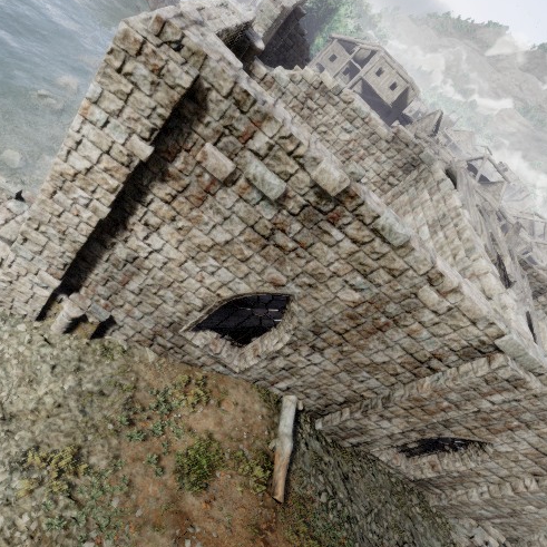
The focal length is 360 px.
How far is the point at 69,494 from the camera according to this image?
7.44 metres

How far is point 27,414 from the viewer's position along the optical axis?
8.20 m

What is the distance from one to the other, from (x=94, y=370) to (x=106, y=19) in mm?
33561

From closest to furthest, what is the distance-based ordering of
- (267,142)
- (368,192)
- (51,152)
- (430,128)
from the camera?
(267,142)
(368,192)
(51,152)
(430,128)

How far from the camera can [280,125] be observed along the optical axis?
230 inches

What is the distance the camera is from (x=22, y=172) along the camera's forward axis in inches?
553

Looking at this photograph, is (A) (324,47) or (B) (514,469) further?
(A) (324,47)

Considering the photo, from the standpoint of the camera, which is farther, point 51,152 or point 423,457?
point 51,152

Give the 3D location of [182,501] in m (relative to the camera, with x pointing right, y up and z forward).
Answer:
(-1.99, -4.88, 7.94)

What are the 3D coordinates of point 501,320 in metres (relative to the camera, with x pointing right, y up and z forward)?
(4.99, -0.99, 8.18)

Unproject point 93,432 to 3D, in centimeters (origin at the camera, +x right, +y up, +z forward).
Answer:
(-425, -370, 842)

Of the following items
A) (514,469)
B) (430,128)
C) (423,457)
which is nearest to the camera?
(514,469)

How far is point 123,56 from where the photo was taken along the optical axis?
521 centimetres

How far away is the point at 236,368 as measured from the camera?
1019 centimetres

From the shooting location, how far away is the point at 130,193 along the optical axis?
7100mm

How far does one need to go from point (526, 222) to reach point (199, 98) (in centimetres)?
7239

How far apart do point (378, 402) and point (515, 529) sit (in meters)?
9.00

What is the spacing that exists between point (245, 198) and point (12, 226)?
6882mm

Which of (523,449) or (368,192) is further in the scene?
(523,449)

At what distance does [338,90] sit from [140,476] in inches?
560

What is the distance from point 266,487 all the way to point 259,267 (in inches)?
207

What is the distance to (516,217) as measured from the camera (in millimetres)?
58410

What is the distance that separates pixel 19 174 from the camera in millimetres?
13871
